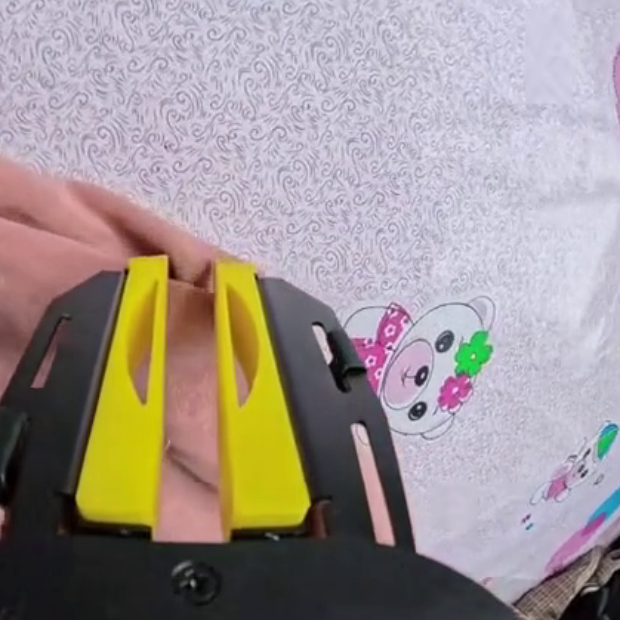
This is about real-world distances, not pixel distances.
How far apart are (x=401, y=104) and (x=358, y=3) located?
0.060 metres

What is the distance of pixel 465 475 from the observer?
384 millimetres

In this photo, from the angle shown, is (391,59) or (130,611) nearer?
(130,611)

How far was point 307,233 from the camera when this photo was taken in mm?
226

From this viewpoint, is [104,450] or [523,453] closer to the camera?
[104,450]

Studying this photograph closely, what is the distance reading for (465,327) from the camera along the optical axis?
0.975ft

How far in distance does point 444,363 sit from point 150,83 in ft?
0.865

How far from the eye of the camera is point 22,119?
0.149m

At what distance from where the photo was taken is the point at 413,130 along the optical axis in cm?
22.5

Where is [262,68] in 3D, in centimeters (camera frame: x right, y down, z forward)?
(-1.8, -11.9, 18.3)

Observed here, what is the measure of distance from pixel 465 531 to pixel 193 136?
1.621 ft

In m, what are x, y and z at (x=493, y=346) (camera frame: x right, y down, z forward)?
(0.144, 0.030, 0.317)

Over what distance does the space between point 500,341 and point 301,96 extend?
9.26 inches

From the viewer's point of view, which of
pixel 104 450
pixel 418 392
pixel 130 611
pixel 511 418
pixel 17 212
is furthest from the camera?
pixel 511 418

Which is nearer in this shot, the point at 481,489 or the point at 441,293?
the point at 441,293

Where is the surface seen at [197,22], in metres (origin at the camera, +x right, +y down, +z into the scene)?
(-0.047, -0.137, 0.163)

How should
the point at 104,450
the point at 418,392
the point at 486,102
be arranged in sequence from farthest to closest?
the point at 418,392
the point at 486,102
the point at 104,450

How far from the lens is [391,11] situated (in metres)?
0.193

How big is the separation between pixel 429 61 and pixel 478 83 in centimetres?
3.9

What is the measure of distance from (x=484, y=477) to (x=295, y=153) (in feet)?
1.206

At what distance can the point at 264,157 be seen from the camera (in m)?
0.201

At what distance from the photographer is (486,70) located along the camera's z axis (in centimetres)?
22.6

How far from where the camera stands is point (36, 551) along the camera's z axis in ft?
0.142
